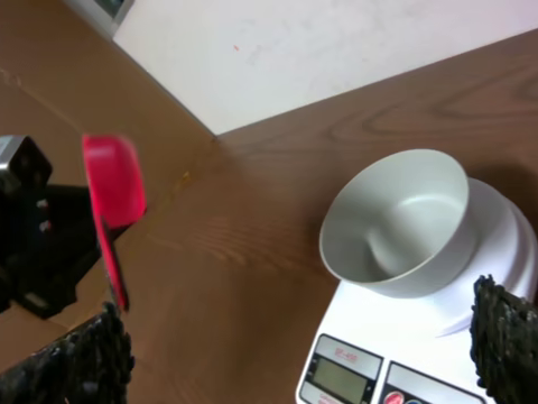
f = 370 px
**If you stood in front of the camera looking at it, would the white scale seen at (x=388, y=358) be on your left?**
Yes.

**Where, right or left, would the white bowl seen at (x=398, y=235) be in a top-bottom flipped copy of the picture?**
Right.

